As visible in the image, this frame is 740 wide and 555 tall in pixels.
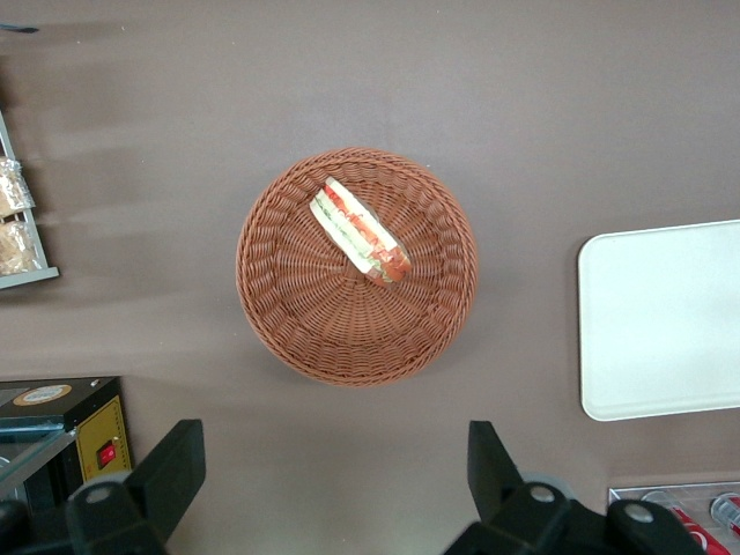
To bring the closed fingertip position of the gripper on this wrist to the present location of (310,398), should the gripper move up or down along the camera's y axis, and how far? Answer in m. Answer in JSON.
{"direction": "down", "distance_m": 0.109}

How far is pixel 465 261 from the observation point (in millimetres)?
539

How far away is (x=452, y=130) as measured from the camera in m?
0.566

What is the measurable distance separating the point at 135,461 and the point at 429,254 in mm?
519

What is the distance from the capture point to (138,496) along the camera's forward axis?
0.111m

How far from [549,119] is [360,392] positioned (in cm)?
43.8

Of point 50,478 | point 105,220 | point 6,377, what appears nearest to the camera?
point 50,478

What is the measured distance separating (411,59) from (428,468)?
55.7cm

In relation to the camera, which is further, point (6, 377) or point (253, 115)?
point (6, 377)

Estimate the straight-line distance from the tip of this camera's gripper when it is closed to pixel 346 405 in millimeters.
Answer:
486

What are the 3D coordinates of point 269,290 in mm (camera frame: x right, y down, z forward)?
(-134, 9, 583)

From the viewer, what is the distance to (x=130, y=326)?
614 millimetres

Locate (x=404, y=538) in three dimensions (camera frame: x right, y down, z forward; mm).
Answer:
(47, 385, 673)

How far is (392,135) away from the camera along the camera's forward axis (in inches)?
22.31

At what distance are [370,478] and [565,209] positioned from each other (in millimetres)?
464

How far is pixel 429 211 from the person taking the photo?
0.555 m

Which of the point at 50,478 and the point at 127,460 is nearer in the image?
the point at 50,478

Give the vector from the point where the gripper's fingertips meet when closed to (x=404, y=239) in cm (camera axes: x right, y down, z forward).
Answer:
(5.2, -10.9, 41.5)

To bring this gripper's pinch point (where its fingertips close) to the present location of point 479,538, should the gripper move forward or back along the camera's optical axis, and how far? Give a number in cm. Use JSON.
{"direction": "back", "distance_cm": 8.0}

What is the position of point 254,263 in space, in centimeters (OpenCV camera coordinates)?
(-14.7, -2.6, 55.8)

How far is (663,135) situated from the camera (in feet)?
1.858

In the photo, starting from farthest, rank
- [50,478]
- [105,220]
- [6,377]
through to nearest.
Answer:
[6,377], [105,220], [50,478]

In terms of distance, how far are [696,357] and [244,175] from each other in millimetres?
662

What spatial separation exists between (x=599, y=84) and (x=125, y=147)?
0.603m

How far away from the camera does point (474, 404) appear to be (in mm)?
634

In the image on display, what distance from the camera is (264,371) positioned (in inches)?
24.60
